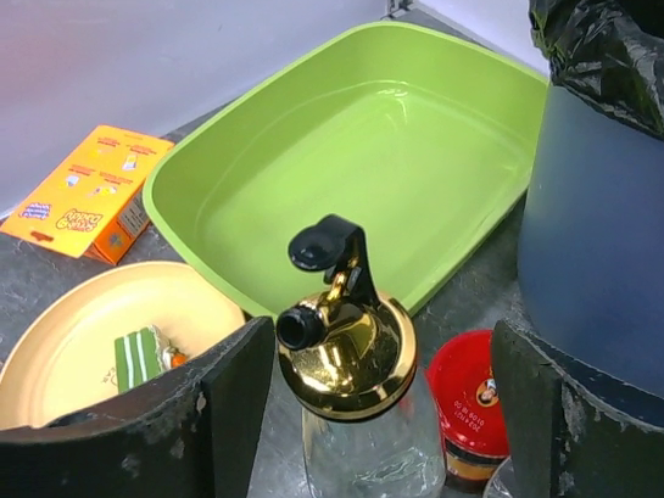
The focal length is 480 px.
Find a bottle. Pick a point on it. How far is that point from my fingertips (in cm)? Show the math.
Where the fingertips would meet: at (380, 330), depth ≈ 14.9 cm
Bottle: at (347, 341), depth ≈ 10.5 cm
Forward = object depth - fingertip depth = 10.5 - 14.9 = -4.4 cm
Right of the fingertips ≈ -0.7 cm
Down from the fingertips ≈ -0.3 cm
Distance = √(forward² + right² + down²) = √((-4.4)² + (-0.7)² + (-0.3)²) = 4.5 cm
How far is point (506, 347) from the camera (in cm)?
13.4
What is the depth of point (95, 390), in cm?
38.8
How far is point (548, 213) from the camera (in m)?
0.289
